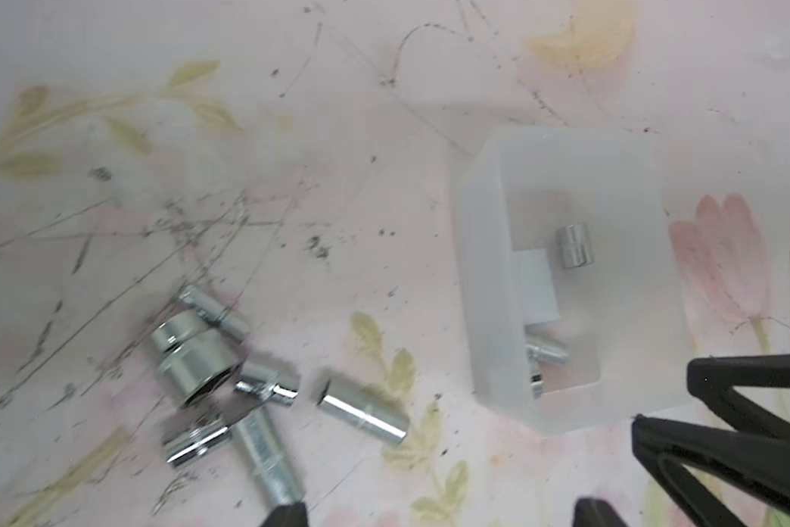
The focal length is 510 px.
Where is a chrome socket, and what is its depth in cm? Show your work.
Position in the image: (346, 401)
Endpoints: (322, 389), (407, 432)
Apparent size = sqrt((407 - 322)^2 + (432 - 389)^2) = 95 px
True size: about 4.9 cm
Distance = focal length * true size / apparent size = 510 * 4.9 / 95 = 26.3 cm
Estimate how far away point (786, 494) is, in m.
0.128
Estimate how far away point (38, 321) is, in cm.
23.0
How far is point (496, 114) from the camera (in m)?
0.352
